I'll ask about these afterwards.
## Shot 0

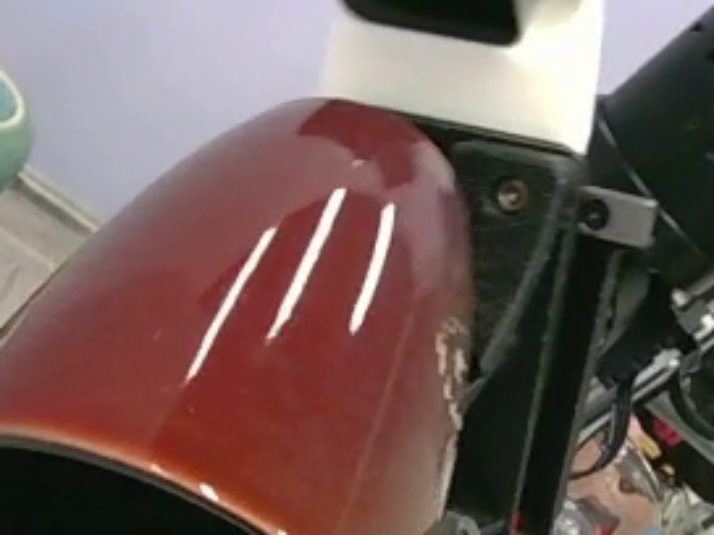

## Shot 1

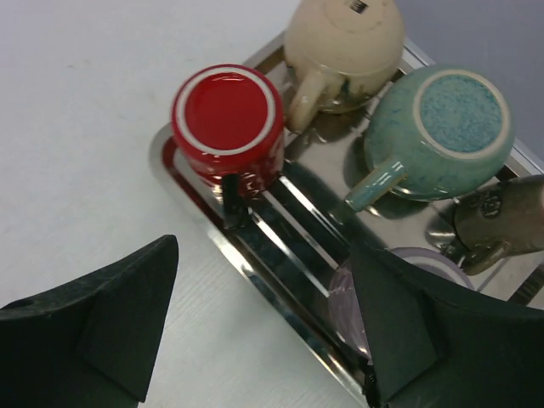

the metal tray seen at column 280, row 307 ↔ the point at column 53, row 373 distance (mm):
236
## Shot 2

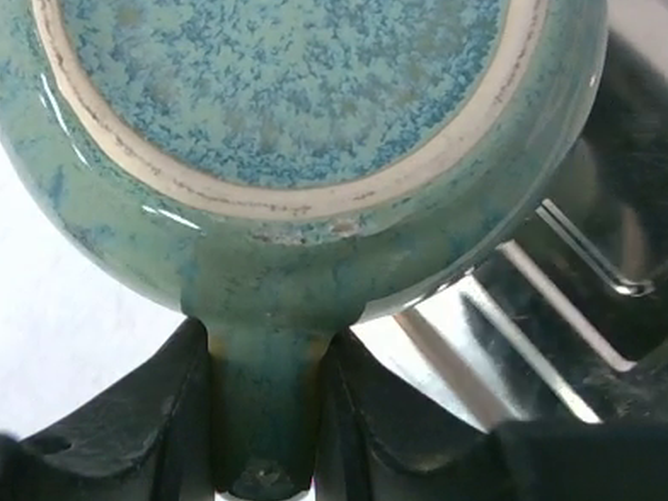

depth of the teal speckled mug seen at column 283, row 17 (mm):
100
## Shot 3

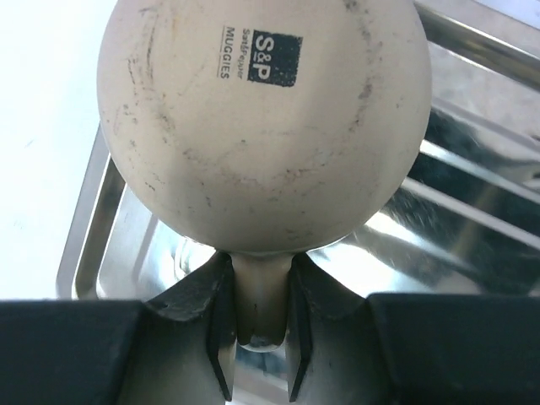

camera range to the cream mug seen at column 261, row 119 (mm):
86
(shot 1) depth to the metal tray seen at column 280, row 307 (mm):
287
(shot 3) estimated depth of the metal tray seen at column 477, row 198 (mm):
179
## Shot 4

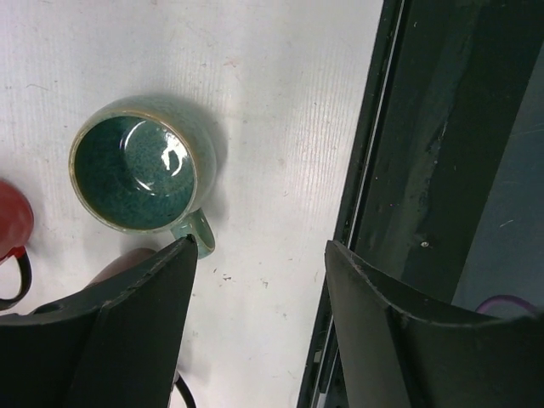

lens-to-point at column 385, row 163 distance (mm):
334
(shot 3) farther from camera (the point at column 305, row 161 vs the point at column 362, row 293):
point at column 362, row 293
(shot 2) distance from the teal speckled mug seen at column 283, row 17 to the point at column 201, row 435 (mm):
67
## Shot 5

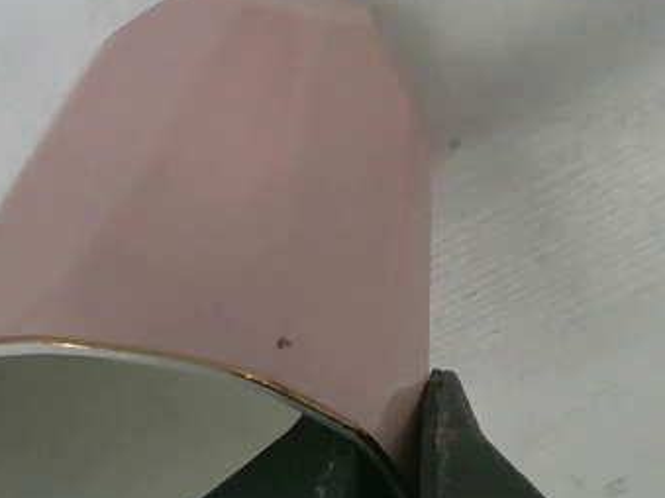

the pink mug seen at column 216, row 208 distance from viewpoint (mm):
124
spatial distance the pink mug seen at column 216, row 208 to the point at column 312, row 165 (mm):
24
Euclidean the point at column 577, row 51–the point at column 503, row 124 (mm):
27
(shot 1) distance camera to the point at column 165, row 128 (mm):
317
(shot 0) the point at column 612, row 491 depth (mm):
1037
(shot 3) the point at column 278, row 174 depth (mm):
88
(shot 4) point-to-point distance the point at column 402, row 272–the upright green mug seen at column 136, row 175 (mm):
300
